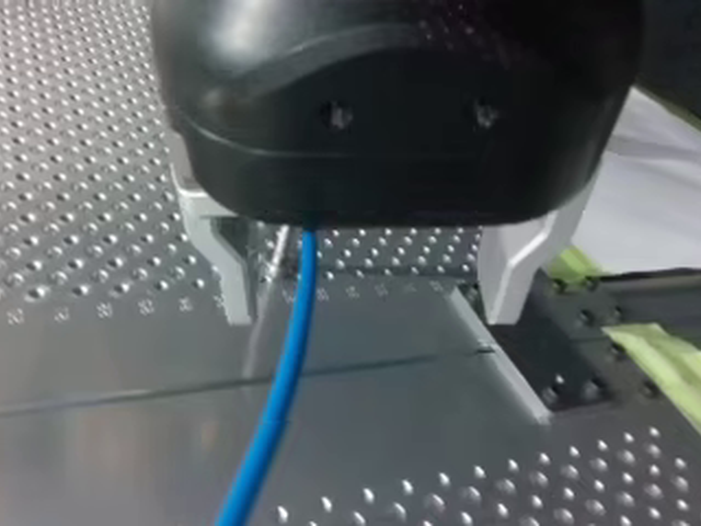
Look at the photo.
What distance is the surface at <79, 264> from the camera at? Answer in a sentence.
I'd say 34.6 centimeters.
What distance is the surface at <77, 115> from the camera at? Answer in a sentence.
I'd say 46.1 centimeters.
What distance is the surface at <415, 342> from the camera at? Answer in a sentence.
I'd say 37.2 centimeters.
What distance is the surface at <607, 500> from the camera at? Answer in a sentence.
I'd say 32.3 centimeters.
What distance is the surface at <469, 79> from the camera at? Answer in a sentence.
I'd say 7.8 centimeters.
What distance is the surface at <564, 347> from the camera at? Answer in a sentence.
I'd say 40.1 centimeters.
